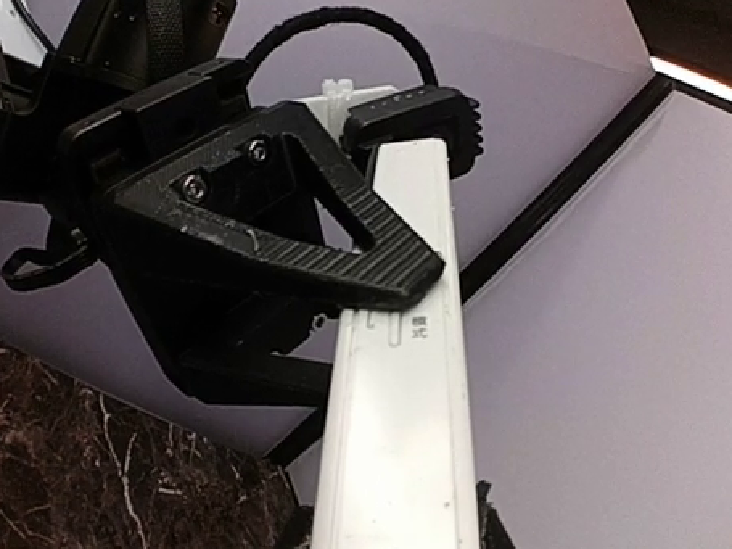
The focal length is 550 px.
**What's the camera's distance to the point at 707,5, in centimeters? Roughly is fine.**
It's about 214 centimeters away.

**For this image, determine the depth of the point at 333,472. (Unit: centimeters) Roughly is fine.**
About 8 centimeters.

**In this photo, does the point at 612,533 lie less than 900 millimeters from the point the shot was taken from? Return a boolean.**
True

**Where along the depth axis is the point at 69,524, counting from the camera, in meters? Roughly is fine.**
Close to 0.48 meters.

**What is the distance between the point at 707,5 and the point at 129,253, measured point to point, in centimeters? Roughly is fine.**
~297 centimeters

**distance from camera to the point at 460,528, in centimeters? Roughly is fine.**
Roughly 7 centimeters.

